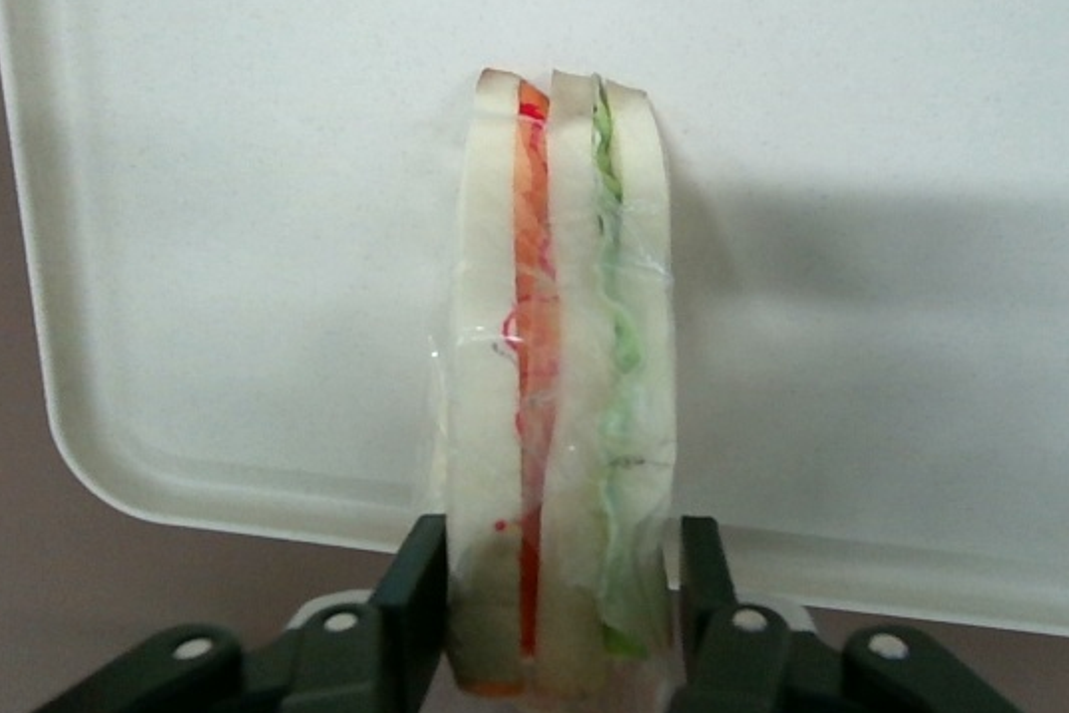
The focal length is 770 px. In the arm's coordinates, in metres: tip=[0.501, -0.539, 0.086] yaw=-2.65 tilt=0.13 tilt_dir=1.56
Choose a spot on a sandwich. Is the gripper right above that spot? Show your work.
Sandwich: at (560, 395)
Going straight down, the gripper lands at: (571, 552)
Gap right in the image ≈ 0.000 m
Gap up in the image ≈ 0.038 m
Image right, in the arm's axes = (cos(yaw), sin(yaw)) = (cos(-2.65), sin(-2.65)) = (-0.882, -0.472)
Image up, in the arm's axes = (-sin(yaw), cos(yaw)) = (0.472, -0.882)
Move = gap right * image right + gap up * image up = 0.000 * (-0.882, -0.472) + 0.038 * (0.472, -0.882) = (0.018, -0.034) m
Target = tip + move = (0.501, -0.539) + (0.018, -0.034) = (0.519, -0.573) m
Length of the move = sqrt(0.018^2 + (-0.034)^2) = 0.038 m
Lined up (within 0.02 m)? 0.038 >= 0.02, so no
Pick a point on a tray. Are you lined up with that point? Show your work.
Tray: at (944, 56)
Going straight down, the gripper lands at: (571, 552)
Gap right in the image ≈ 0.092 m
Gap up in the image ≈ 0.102 m
Image right, in the arm's axes = (cos(yaw), sin(yaw)) = (cos(-2.65), sin(-2.65)) = (-0.882, -0.472)
Image up, in the arm's axes = (-sin(yaw), cos(yaw)) = (0.472, -0.882)
Move = gap right * image right + gap up * image up = 0.092 * (-0.882, -0.472) + 0.102 * (0.472, -0.882) = (-0.033, -0.133) m
Target = tip + move = (0.501, -0.539) + (-0.033, -0.133) = (0.468, -0.672) m
Length of the move = sqrt((-0.033)^2 + (-0.133)^2) = 0.137 m
Lined up (within 0.02 m)? 0.137 >= 0.02, so no
